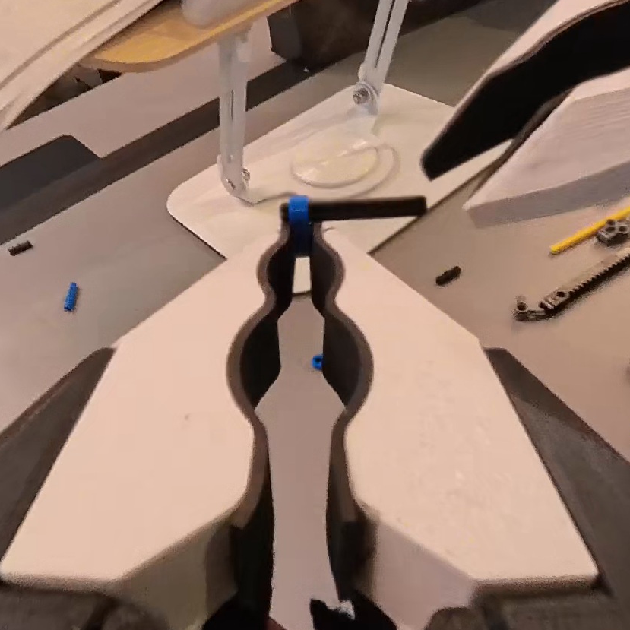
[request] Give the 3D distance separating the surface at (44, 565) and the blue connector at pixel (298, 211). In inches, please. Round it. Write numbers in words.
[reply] three inches
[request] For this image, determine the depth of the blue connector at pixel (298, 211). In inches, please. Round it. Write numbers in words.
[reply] five inches
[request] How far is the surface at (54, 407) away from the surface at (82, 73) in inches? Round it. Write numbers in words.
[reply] one hundred inches
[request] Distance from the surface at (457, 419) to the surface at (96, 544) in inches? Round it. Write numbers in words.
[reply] two inches
